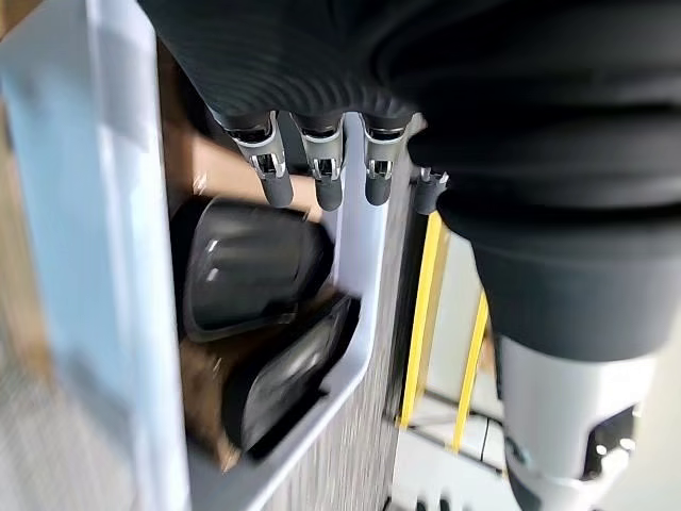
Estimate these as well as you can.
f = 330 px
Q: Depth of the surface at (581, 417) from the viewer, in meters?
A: 0.064m from the camera.
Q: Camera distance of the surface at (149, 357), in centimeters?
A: Roughly 23.7cm.
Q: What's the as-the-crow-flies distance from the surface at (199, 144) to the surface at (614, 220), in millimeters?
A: ~346mm
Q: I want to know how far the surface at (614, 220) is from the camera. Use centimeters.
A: Looks like 5.0cm.
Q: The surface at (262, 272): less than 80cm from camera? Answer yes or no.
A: Yes
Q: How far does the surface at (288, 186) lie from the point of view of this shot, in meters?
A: I'd say 0.166m.
